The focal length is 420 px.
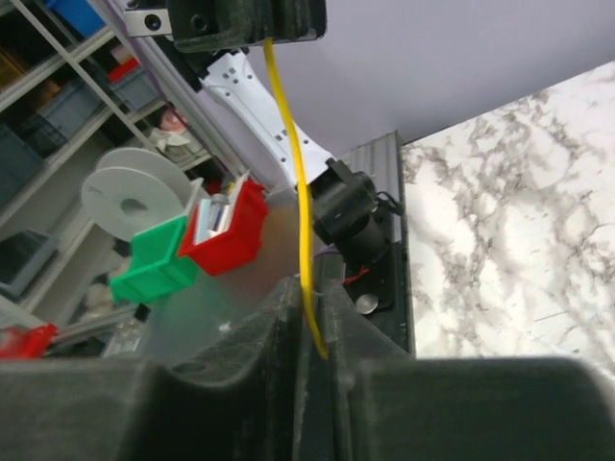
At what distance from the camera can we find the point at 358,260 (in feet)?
1.794

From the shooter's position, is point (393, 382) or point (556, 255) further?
point (556, 255)

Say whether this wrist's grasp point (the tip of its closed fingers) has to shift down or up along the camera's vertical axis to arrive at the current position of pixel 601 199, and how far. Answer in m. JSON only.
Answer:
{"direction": "up", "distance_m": 0.054}

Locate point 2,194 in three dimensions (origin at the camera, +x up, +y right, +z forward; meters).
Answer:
(0.153, -1.297, 1.825)

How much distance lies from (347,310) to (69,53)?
2.528 metres

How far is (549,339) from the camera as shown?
14.54 inches

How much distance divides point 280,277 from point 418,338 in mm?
267

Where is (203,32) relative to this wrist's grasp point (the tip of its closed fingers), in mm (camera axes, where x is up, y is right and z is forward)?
(92, -40, 5)

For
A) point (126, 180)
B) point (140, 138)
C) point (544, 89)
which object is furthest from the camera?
point (140, 138)

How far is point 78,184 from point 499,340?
2.537m

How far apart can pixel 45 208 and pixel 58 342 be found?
5.238ft

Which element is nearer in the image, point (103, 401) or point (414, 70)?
point (103, 401)

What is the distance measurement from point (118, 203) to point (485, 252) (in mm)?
679

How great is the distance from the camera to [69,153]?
2.135m

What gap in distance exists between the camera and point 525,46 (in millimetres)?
625

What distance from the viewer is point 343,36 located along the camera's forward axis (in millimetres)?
657

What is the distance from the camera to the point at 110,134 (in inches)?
103.31

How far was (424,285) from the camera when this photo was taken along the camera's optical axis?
492 mm

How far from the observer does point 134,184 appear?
793 millimetres

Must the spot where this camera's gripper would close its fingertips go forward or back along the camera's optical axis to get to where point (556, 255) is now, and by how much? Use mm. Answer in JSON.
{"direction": "forward", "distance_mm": 272}

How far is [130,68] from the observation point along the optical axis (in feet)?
7.006

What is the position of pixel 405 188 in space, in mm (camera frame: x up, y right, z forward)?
(64, 151, 638)

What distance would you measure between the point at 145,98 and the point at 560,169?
2189 millimetres

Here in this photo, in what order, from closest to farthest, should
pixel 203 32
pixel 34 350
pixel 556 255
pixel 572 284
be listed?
pixel 203 32 < pixel 572 284 < pixel 556 255 < pixel 34 350

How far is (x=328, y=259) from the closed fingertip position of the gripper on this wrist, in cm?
47.5

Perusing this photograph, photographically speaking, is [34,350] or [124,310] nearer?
[124,310]

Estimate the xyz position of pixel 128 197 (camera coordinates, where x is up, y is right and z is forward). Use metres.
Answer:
(0.063, -0.343, 0.815)
